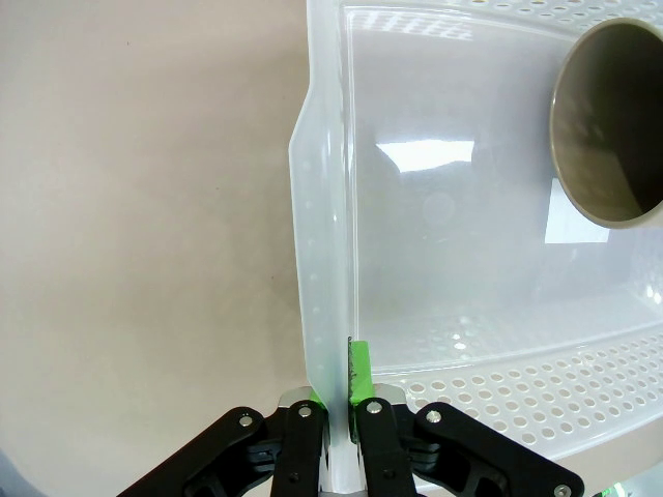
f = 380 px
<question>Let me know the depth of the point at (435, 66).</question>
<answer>Roughly 15.5cm</answer>
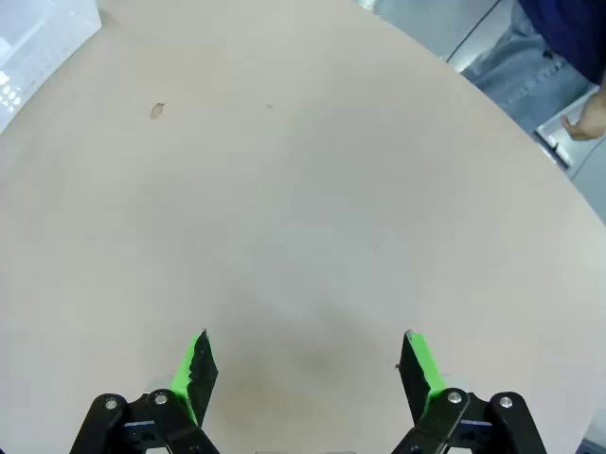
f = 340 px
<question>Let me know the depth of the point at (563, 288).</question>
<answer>Roughly 29.1cm</answer>
